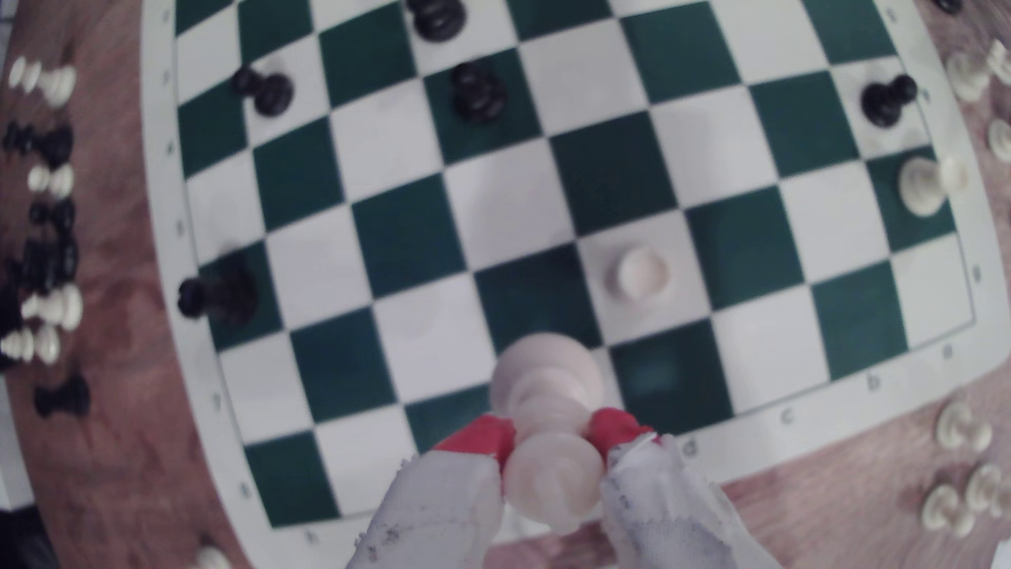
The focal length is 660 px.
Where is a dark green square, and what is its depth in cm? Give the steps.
Position in the image: (616, 182)
Edges: (563, 187), (662, 158)
Span in pixels = sqrt((662 - 563)**2 + (187 - 158)**2) = 103 px
True span ~ 3.4 cm
Depth = focal length * true span / span in pixels = 660 * 3.4 / 103 = 21.8 cm
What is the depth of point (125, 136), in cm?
23.1
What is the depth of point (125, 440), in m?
0.234
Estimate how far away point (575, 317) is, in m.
0.211
